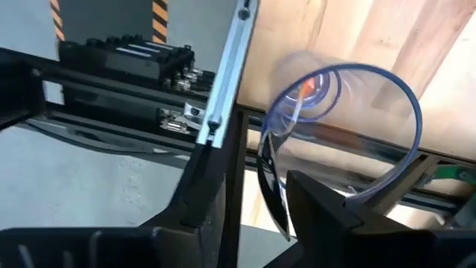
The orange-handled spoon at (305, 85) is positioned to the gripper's right.
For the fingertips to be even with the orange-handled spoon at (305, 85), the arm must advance 0.17m.
